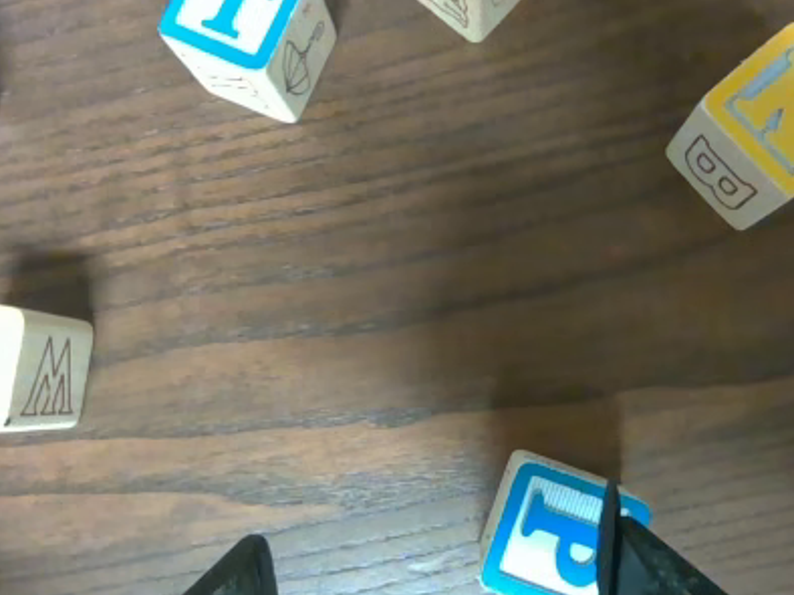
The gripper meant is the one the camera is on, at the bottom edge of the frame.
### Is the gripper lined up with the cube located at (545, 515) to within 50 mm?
yes

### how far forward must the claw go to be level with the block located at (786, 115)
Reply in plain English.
The axial distance from the jaws to the block located at (786, 115) is 80 mm.

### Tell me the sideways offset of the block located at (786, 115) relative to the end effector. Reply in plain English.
Measured sideways from the fingers, the position of the block located at (786, 115) is 80 mm to the right.

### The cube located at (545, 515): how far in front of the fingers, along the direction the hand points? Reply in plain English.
The forward distance from the fingertips along the gripper's pointing direction to the cube located at (545, 515) is 41 mm.

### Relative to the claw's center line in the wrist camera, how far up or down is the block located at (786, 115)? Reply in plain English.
The up/down move of the end effector in its own frame that lines it up with the block located at (786, 115) is 58 mm up.

